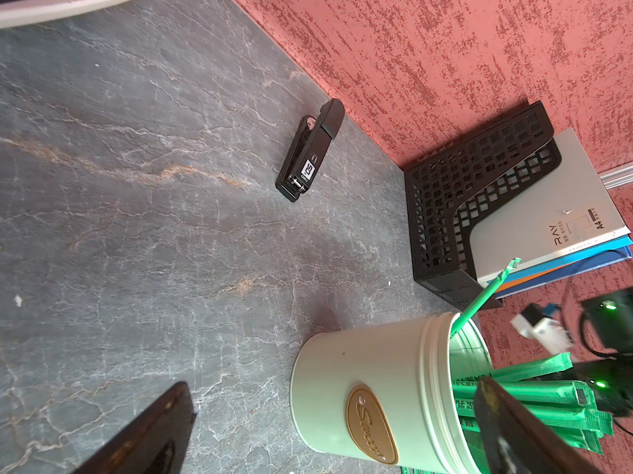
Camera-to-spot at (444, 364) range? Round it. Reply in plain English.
Roughly 19 cm from the viewpoint.
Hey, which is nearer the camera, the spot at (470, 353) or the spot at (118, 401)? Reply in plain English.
The spot at (118, 401) is closer.
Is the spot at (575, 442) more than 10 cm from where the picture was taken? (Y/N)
Y
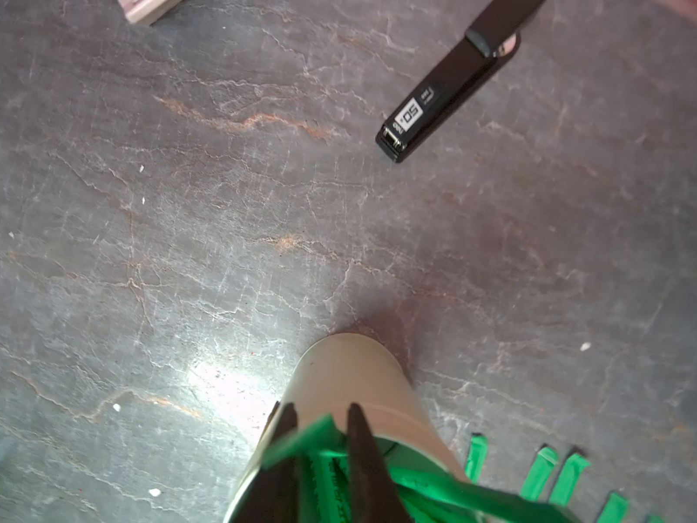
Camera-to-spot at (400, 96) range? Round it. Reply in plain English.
Roughly 27 cm from the viewpoint.
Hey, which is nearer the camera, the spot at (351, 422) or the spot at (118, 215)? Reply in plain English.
The spot at (351, 422) is closer.
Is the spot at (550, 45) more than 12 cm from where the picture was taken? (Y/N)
Y
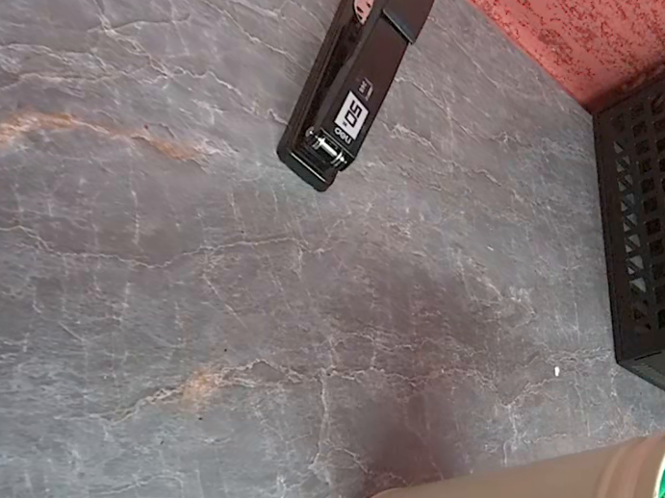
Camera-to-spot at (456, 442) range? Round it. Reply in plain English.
Roughly 36 cm from the viewpoint.
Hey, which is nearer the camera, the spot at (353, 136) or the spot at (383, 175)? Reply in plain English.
The spot at (353, 136) is closer.
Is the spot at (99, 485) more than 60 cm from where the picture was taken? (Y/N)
N
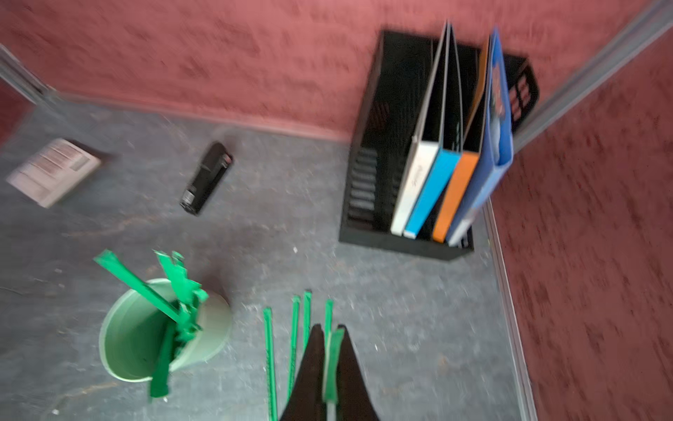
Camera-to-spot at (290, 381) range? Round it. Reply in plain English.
Roughly 41 cm from the viewpoint.
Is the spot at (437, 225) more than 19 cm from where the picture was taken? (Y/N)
Y
